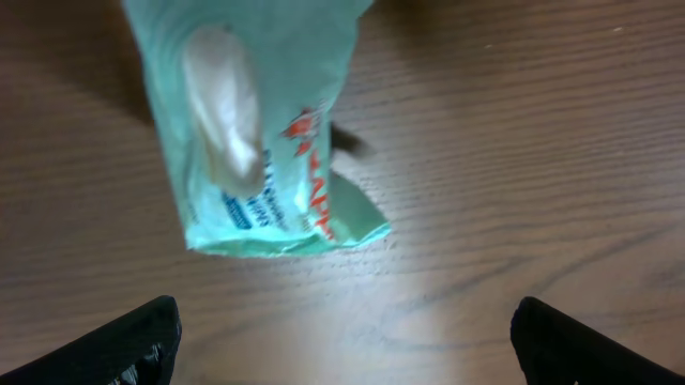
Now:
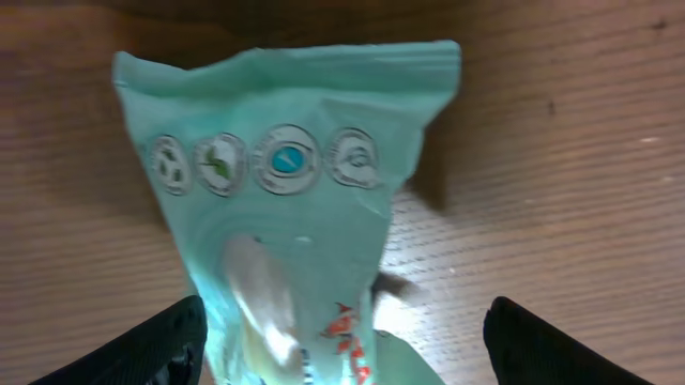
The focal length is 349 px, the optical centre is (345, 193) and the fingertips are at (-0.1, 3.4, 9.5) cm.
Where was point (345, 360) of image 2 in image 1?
[303, 163]
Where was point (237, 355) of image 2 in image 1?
[196, 171]
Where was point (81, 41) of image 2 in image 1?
out of view
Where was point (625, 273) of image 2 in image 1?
[567, 126]
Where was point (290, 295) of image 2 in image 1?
[254, 89]
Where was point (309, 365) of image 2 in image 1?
[270, 165]
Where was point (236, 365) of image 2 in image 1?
[195, 181]
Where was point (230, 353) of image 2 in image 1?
[189, 171]
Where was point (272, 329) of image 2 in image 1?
[234, 130]
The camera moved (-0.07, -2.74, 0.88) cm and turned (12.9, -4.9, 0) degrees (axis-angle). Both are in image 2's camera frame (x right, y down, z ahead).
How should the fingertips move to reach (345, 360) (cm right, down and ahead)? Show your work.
Match in image 1: (303, 163)
Lens distortion: small
Without the rotation = (303, 163) rotated by (-12.9, 4.9, 0) degrees = (333, 242)
Disparity in y = 242 - 360 = -118 px
Pixels from centre = 242 - 193 = 49 px
Depth = (focal length * move down - pixels from centre * move ahead) / disparity = (349 * (-2.74) - 49 * 0.88) / (-118) = (-956.26 - 43.12) / (-118) = -999.38 / (-118) = 8.5 cm
Right of the camera = (x - centre x) * depth / focal length = (345 - 345) * 8.5 / 349 = 0.0 cm
Down from the camera = (y - centre y) * depth / focal length = (360 - 193) * 8.5 / 349 = 4.1 cm
From the fingertips = (right, down, depth) - fingertips = (0.0, 4.1, 8.5) - (-0.1, 3.4, 9.5) = (0.1, 0.7, -1.0) cm
Is that point where the fingertips would close? yes
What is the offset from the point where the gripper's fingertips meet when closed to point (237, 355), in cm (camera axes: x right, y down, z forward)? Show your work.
Match in image 1: (196, 171)
Lens distortion: small
Without the rotation = (196, 171) rotated by (-12.9, 4.9, 0) degrees = (229, 250)
Disparity in y = 250 - 355 = -105 px
Pixels from centre = 250 - 193 = 57 px
Depth = (focal length * move down - pixels from centre * move ahead) / disparity = (349 * (-2.74) - 57 * 0.88) / (-105) = (-956.26 - 50.16) / (-105) = -1006.42 / (-105) = 9.6 cm
Right of the camera = (x - centre x) * depth / focal length = (237 - 345) * 9.6 / 349 = -3.0 cm
Down from the camera = (y - centre y) * depth / focal length = (355 - 193) * 9.6 / 349 = 4.5 cm
From the fingertips = (right, down, depth) - fingertips = (-3.0, 4.5, 9.6) - (-0.1, 3.4, 9.5) = (-2.9, 1.1, 0.1) cm
Is that point where the fingertips would close? maybe
